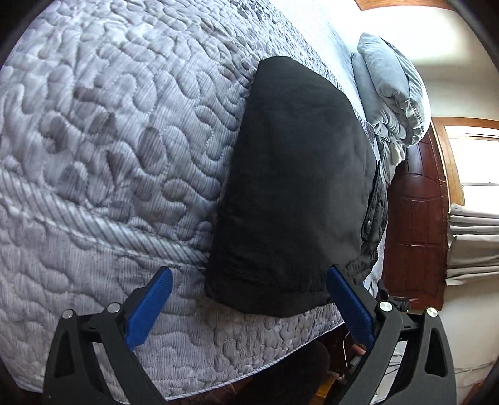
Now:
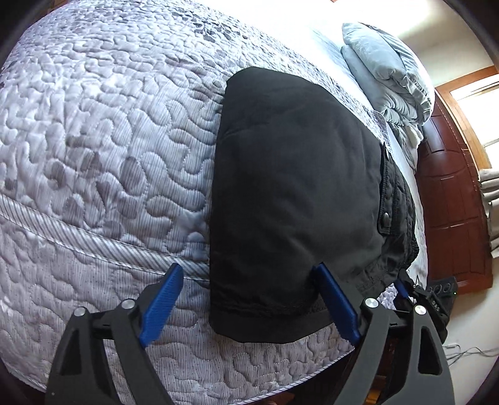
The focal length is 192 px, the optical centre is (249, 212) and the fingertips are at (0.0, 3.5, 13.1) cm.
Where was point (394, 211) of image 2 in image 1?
[374, 221]
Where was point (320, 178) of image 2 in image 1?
[332, 177]
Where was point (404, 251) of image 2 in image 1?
[370, 257]
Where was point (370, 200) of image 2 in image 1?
[361, 207]
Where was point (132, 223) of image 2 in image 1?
[144, 206]
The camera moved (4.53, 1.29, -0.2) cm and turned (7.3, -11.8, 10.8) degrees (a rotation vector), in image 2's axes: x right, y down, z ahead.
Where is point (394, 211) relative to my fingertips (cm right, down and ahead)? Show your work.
Same point in image 1: (374, 221)
Lens distortion: too large to triangulate
Depth ≈ 20.7 cm
Right of the camera ≈ 19.9 cm
Down from the camera ≈ -0.1 cm
Offset = (right, down, depth) - fingertips = (19.9, -0.1, 20.7) - (0.0, 3.5, 13.1) = (19.9, -3.6, 7.6) cm
Between the fingers? no
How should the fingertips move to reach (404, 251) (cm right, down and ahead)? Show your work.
Same point in image 1: (370, 257)
Lens distortion: too large to triangulate
Depth ≈ 21.4 cm
Right of the camera ≈ 23.5 cm
Down from the camera ≈ 5.9 cm
Offset = (right, down, depth) - fingertips = (23.5, 5.9, 21.4) - (0.0, 3.5, 13.1) = (23.5, 2.4, 8.3) cm
Between the fingers? no
